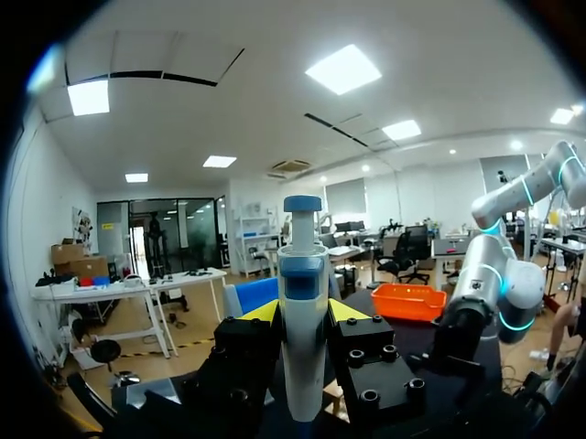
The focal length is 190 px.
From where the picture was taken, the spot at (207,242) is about 5.48 m away.
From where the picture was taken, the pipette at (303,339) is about 0.08 m away.
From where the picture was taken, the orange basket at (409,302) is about 0.58 m away.
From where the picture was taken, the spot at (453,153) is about 3.22 m away.
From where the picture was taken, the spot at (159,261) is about 2.36 m away.
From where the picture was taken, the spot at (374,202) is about 5.49 m away.
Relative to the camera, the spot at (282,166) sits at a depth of 4.42 m.
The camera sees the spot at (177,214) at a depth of 4.88 m.
